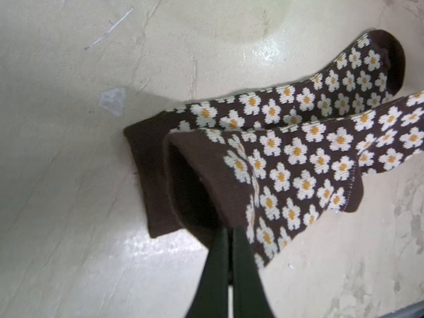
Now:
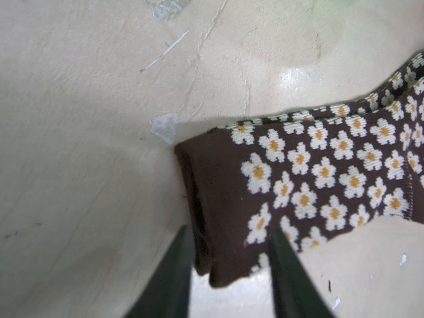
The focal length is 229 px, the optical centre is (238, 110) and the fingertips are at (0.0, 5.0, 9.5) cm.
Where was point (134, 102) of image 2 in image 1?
[80, 78]
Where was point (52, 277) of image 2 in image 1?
[12, 233]
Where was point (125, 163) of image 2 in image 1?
[75, 134]
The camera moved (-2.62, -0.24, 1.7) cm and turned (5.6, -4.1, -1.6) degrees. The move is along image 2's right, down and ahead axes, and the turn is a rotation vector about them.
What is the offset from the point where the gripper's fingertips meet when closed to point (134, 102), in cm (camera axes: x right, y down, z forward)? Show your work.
Same point in image 1: (80, 78)
Lens distortion: small
With the camera's turn undone = (80, 78) rotated by (-5.6, 4.1, 1.6) degrees = (105, 98)
Shift in x = 105 - 134 = -29 px
Pixels from centre = 105 - 238 = -133 px
Depth = (focal length * move right - pixels from centre * move ahead) / shift = (229 * (-2.62) - (-133) * 1.7) / (-29) = (-599.98 - (-226.1)) / (-29) = -373.88 / (-29) = 12.9 cm
Right of the camera = (x - centre x) * depth / focal length = (134 - 238) * 12.9 / 229 = -5.9 cm
Down from the camera = (y - centre y) * depth / focal length = (102 - 110) * 12.9 / 229 = -0.5 cm
Offset = (right, down, depth) - fingertips = (-5.9, -0.5, 12.9) - (0.0, 5.0, 9.5) = (-5.9, -5.5, 3.4) cm
Between the fingers? no
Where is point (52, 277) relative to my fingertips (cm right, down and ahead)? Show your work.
Same point in image 1: (12, 233)
Lens distortion: small
With the camera's turn undone = (12, 233) rotated by (-5.6, 4.1, 1.6) degrees = (28, 248)
Shift in y = 248 - 277 = -29 px
Pixels from centre = 248 - 110 = 138 px
Depth = (focal length * move down - pixels from centre * move ahead) / shift = (229 * (-0.24) - 138 * 1.7) / (-29) = (-54.96 - 234.6) / (-29) = -289.56 / (-29) = 10.0 cm
Right of the camera ~ -8.1 cm
Down from the camera ~ 6.9 cm
Offset = (right, down, depth) - fingertips = (-8.1, 6.9, 10.0) - (0.0, 5.0, 9.5) = (-8.1, 1.9, 0.5) cm
Between the fingers? no
